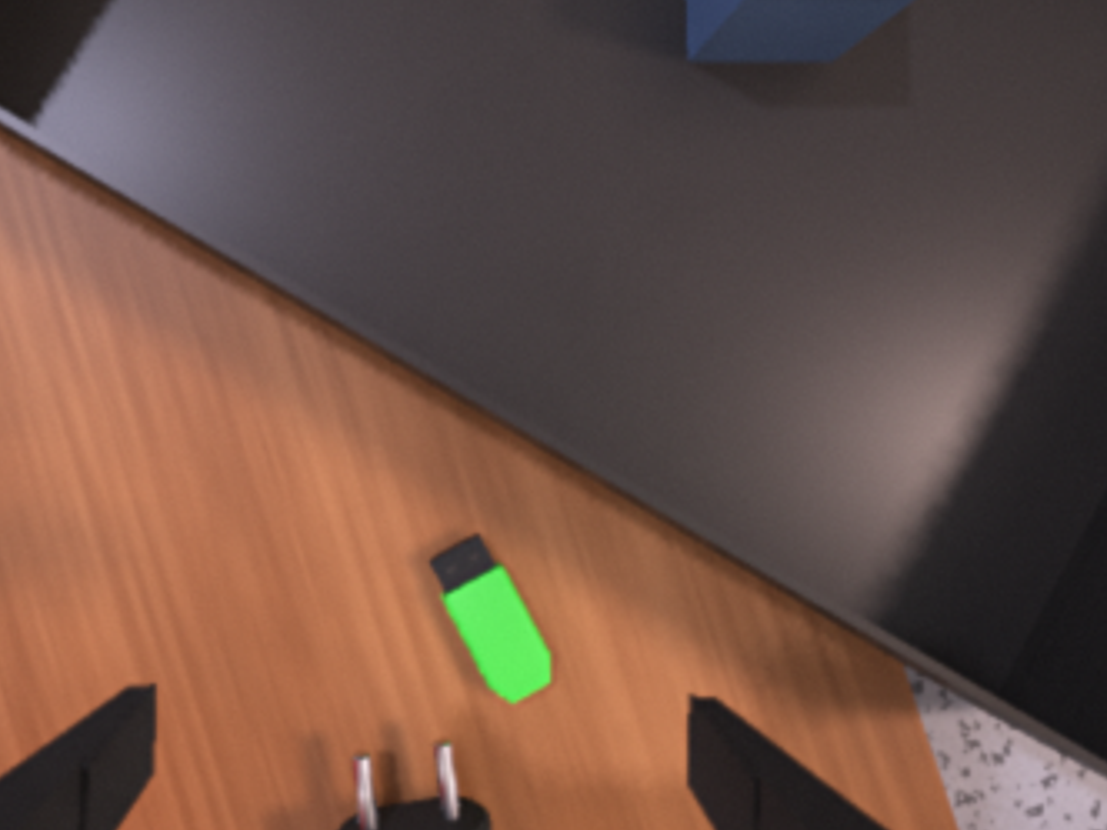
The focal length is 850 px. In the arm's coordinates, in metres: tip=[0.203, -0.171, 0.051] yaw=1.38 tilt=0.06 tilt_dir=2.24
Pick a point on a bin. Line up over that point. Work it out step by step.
Bin: pixel (761, 278)
Going straight down, the gripper lands at: (409, 567)
Offset right in the image ≈ 0.086 m
Offset up in the image ≈ 0.075 m
Image right, in the arm's axes = (cos(yaw), sin(yaw)) = (cos(1.38), sin(1.38)) = (0.190, 0.982)
Image up, in the arm's axes = (-sin(yaw), cos(yaw)) = (-0.982, 0.190)
Move = offset right × image right + offset up × image up = 0.086 × (0.190, 0.982) + 0.075 × (-0.982, 0.190) = (-0.057, 0.099) m
Target = tip + move = (0.203, -0.171) + (-0.057, 0.099) = (0.146, -0.072) m
Length of the move = √((-0.057)² + 0.099²) = 0.114 m
Lined up already (within 0.02 m)? 0.114 ≥ 0.02, so no
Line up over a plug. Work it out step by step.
Plug: pixel (491, 618)
Going straight down, the gripper lands at: (409, 567)
Offset right in the image ≈ 0.019 m
Offset up in the image ≈ -0.010 m
Image right, in the arm's axes = (cos(yaw), sin(yaw)) = (cos(1.38), sin(1.38)) = (0.190, 0.982)
Image up, in the arm's axes = (-sin(yaw), cos(yaw)) = (-0.982, 0.190)
Move = offset right × image right + offset up × image up = 0.019 × (0.190, 0.982) + (-0.010) × (-0.982, 0.190) = (0.013, 0.017) m
Target = tip + move = (0.203, -0.171) + (0.013, 0.017) = (0.216, -0.154) m
Length of the move = √(0.013² + 0.017²) = 0.021 m
Lined up already (within 0.02 m)? 0.021 ≥ 0.02, so no
